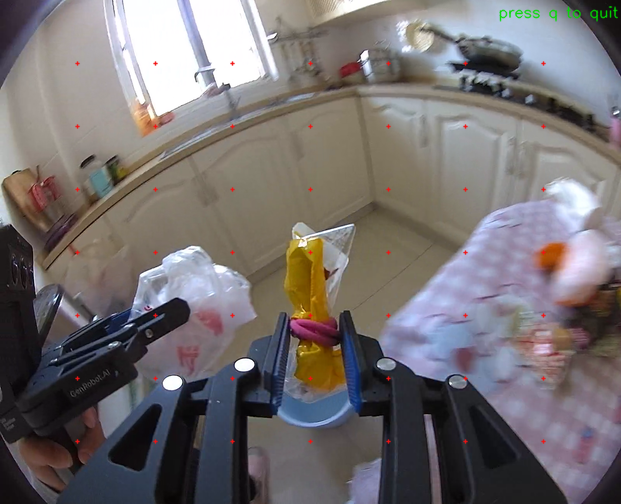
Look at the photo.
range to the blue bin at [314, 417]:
0.669 meters.
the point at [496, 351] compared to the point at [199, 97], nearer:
The point at [496, 351].
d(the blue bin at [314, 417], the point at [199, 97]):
1.740 meters.
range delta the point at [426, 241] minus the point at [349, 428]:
0.534 meters.
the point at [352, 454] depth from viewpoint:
0.582 meters.
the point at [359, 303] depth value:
1.023 meters.
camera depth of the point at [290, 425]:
0.706 meters.
